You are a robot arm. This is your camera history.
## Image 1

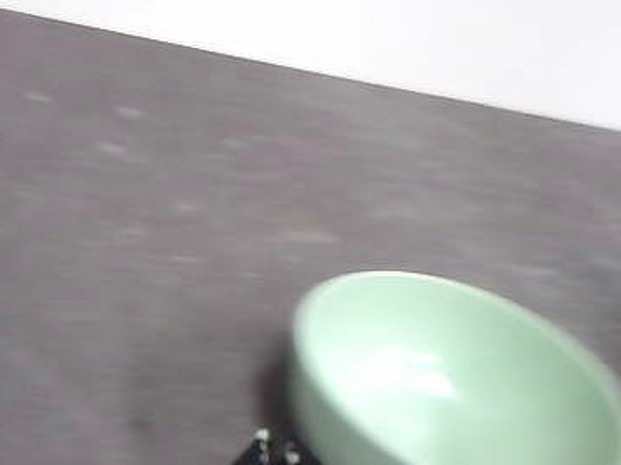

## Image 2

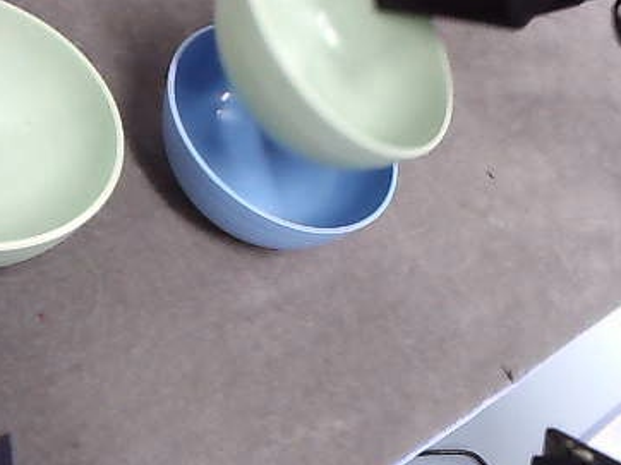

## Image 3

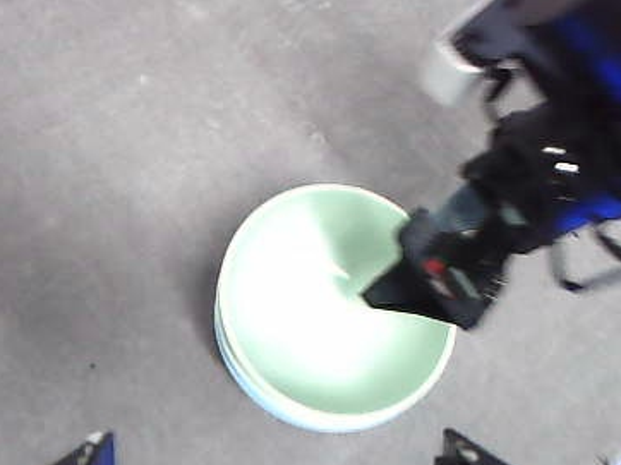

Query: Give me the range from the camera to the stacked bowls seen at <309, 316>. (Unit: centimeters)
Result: 50.2 centimetres
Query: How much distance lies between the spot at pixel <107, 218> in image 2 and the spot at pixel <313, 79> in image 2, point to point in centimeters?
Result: 14.3 centimetres
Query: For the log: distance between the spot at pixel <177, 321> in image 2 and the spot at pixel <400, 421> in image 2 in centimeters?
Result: 13.6 centimetres
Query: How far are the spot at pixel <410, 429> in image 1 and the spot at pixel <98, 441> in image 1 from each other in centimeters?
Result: 13.9 centimetres
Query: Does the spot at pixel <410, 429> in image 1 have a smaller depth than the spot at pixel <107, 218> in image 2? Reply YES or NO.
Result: YES
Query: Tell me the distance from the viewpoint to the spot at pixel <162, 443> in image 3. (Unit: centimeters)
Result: 46.2 centimetres
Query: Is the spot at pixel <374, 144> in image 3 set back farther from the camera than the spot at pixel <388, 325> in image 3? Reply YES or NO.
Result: YES
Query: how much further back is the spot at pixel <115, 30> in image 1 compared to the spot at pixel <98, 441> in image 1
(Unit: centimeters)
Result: 46.3 centimetres
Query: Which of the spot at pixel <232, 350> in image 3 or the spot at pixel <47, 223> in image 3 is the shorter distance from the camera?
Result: The spot at pixel <232, 350> in image 3
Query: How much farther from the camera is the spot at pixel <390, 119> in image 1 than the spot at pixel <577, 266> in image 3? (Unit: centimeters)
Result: 20.2 centimetres
